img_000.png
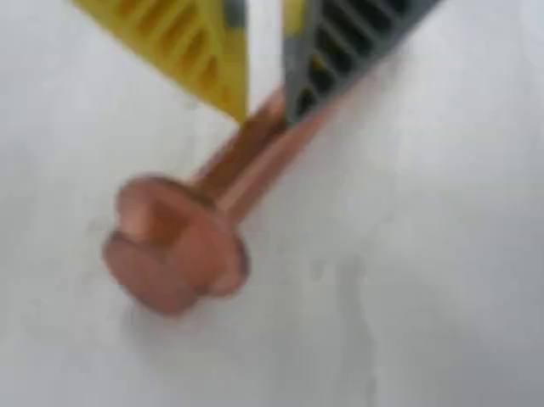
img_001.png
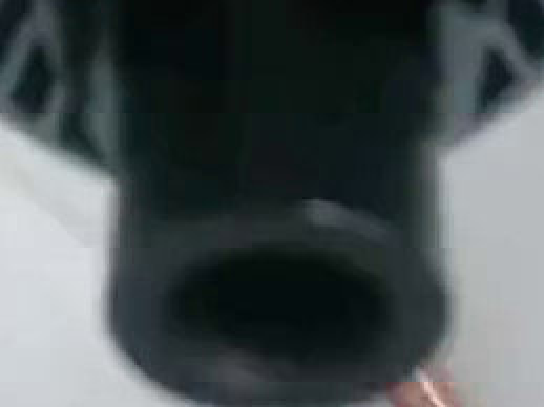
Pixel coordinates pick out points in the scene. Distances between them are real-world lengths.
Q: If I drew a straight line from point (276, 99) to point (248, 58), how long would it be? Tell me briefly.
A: Best guess: 5mm.
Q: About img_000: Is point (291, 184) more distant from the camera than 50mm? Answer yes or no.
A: Yes
